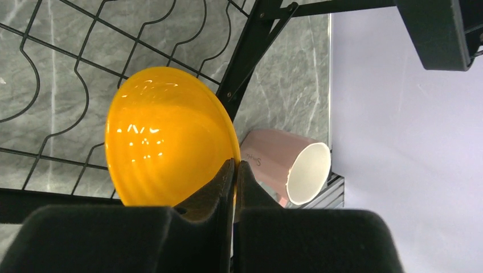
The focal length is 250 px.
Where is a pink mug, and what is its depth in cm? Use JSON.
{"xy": [287, 157], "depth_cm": 28.9}
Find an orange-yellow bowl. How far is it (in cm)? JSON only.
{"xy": [171, 141], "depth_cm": 20.0}
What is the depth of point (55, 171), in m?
0.24
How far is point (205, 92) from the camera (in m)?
0.16
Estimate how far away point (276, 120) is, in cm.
40.9
